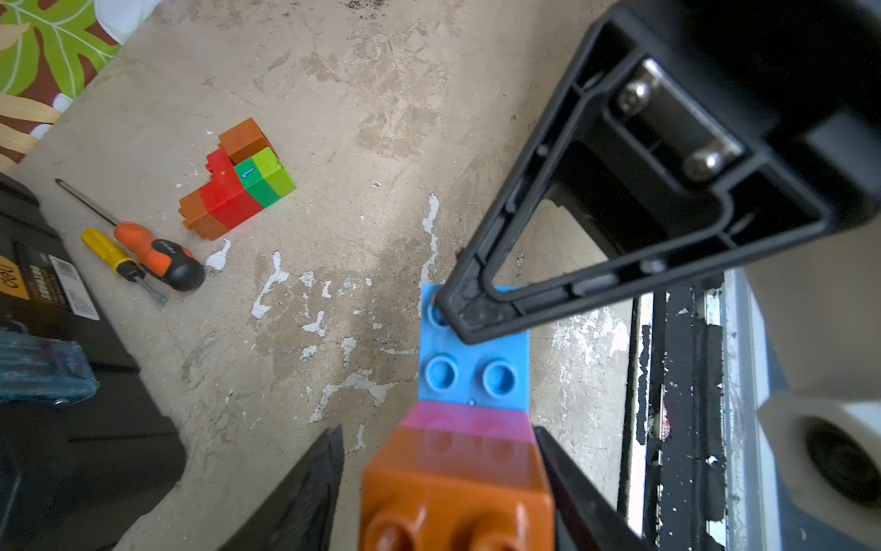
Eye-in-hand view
**Question:** If this image were mirrored top-to-bottom, would the pink brick seen at (512, 425) then be to the right or left of the orange end brick seen at (243, 140)?
**Answer:** Right.

**Question:** Reading the photo row by row from the bottom, which of the orange end brick seen at (243, 140) or the pink brick seen at (512, 425) would you reach first?
**Answer:** The pink brick.

**Question:** Camera's view: is rightward or leftward the way to push the pink brick seen at (512, 425) so it ends up touching the orange end brick seen at (243, 140)?
**Answer:** Leftward.

**Question:** To focus on the pink brick seen at (512, 425) instead of the orange end brick seen at (243, 140), should a photographer set the lens nearer or farther?
**Answer:** Nearer.

